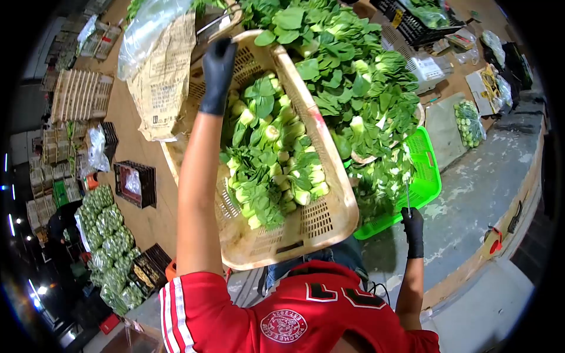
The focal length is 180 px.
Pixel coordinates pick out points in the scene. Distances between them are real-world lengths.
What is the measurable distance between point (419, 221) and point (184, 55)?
83.1 cm

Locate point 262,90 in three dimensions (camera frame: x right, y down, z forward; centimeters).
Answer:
(-6.9, -34.1, 65.8)

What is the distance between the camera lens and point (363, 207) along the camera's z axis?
1040mm

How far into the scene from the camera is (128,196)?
156.0cm

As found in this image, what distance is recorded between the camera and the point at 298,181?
0.757 meters

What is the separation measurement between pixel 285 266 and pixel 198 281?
33.8 cm

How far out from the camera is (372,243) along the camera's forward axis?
97.5cm

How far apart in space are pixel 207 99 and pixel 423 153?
1.260 m

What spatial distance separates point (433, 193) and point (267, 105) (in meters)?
1.160

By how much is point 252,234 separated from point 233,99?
58.4 cm

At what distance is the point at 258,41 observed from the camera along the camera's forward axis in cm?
37.9

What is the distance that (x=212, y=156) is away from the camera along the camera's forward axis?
306mm

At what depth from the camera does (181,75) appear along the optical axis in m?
0.422

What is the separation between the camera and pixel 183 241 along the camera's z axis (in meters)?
0.233

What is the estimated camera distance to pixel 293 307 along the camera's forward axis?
19.8cm

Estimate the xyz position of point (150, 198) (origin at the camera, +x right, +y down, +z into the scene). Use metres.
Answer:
(-1.355, 0.226, 1.531)

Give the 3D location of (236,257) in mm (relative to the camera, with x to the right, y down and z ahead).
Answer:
(-155, 286, 579)
